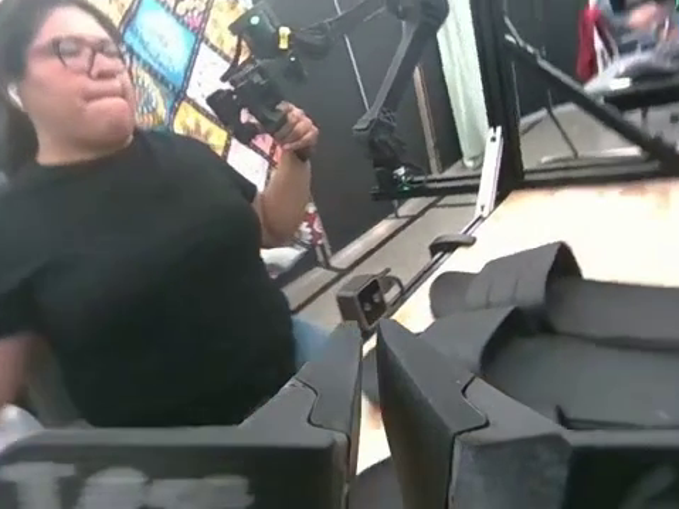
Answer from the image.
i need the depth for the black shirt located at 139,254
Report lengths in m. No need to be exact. approximately 0.53 m
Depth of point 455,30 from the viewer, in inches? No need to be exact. approximately 141 in
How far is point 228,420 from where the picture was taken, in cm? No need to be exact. approximately 58 cm
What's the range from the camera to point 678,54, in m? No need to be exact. approximately 1.01 m
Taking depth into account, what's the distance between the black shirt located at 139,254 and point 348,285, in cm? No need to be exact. approximately 25 cm
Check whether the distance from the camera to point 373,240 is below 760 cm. yes
